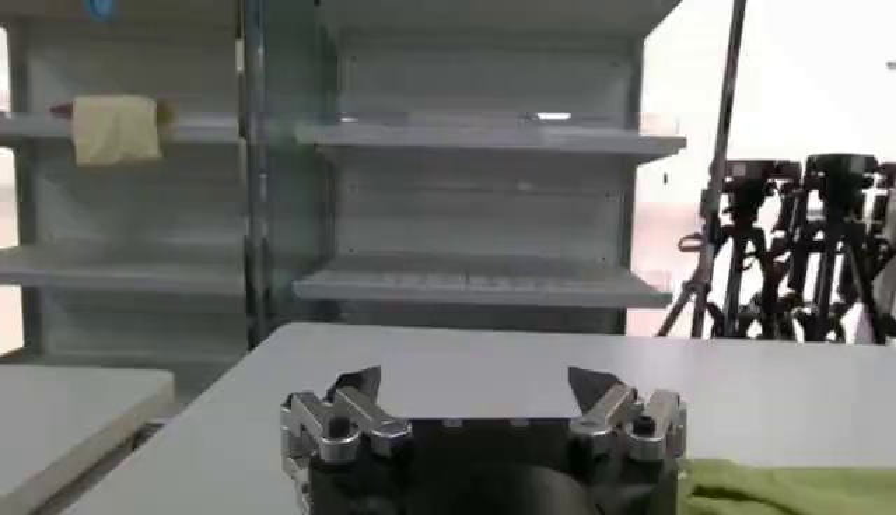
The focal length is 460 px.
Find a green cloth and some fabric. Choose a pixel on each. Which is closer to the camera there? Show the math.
Green cloth: pixel (725, 489), depth ≈ 31.7 cm
Fabric: pixel (114, 121), depth ≈ 103.6 cm
Depths: 31.7 < 103.6
Closer to the camera: green cloth
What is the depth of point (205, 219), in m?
1.446
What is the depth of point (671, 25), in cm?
141.9
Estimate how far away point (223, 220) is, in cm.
144.5
